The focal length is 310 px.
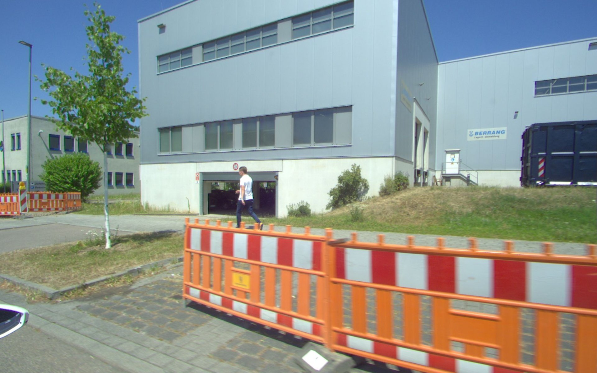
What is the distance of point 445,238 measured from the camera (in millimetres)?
7426

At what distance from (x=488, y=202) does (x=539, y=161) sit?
10.2 feet

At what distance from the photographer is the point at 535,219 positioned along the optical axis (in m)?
8.80

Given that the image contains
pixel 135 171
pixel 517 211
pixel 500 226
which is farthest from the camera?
pixel 135 171

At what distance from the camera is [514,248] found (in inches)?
245

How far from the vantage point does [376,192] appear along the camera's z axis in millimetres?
13965

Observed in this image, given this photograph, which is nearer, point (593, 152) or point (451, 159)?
point (593, 152)

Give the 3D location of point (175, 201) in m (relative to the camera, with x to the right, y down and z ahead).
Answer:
(-8.37, 0.58, 20.64)

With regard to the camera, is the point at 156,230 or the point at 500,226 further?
the point at 156,230

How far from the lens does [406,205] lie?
11.3 metres

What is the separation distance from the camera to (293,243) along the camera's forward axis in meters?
7.14

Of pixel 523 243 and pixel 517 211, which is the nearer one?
pixel 523 243

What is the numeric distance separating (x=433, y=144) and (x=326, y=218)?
19.0 metres

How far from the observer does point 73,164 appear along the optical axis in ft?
67.8

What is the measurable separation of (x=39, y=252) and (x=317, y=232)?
6.62 m

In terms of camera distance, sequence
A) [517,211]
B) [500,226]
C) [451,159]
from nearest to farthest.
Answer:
[500,226]
[517,211]
[451,159]

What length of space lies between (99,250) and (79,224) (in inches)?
260

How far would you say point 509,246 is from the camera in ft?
21.3

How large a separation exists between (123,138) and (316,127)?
986 centimetres

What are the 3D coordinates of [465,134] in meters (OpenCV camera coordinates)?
(15.40, -5.14, 28.12)

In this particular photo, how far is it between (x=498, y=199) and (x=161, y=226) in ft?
38.7

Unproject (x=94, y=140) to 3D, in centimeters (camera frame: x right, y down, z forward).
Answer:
(-448, -110, 668)

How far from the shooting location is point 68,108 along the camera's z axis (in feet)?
20.6
